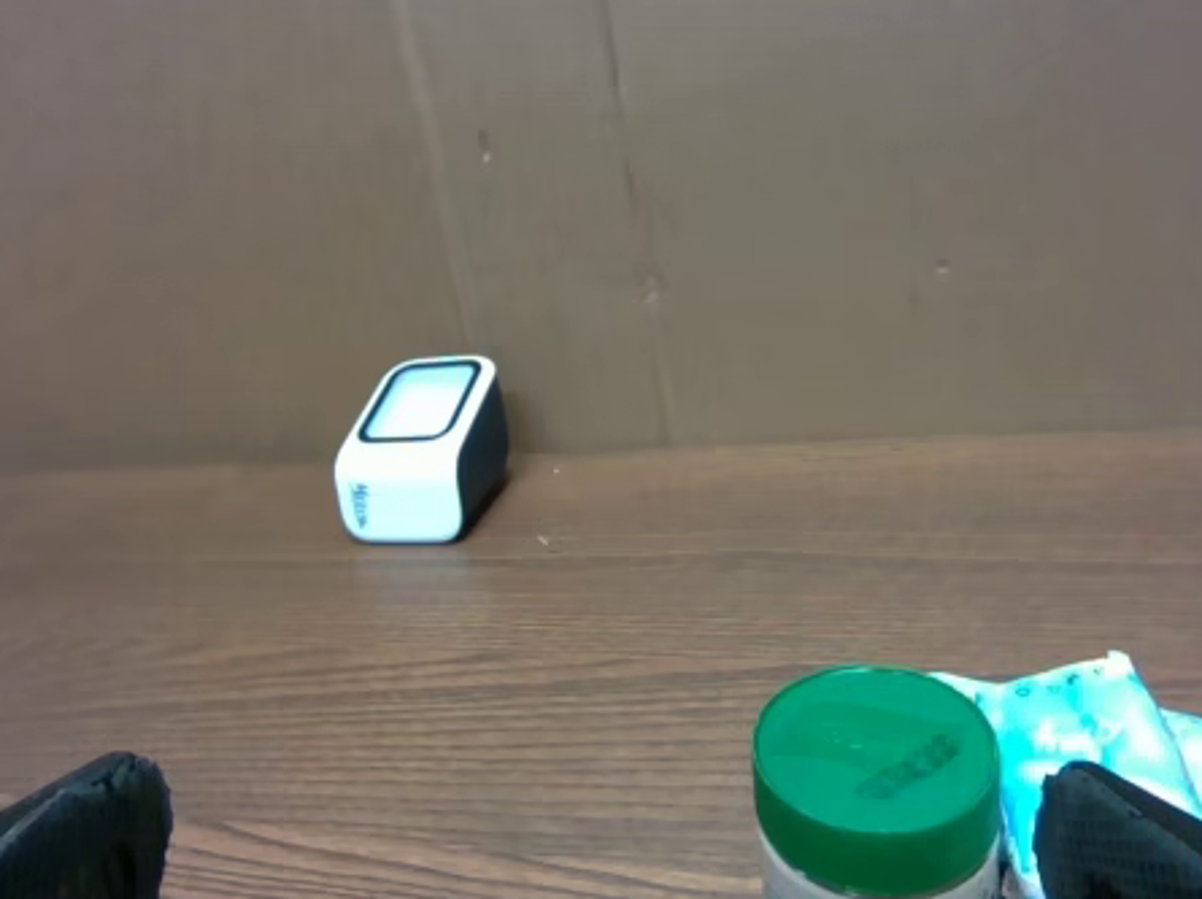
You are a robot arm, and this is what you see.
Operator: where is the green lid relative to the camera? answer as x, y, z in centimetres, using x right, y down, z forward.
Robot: [6.8, 7.5, 23.0]
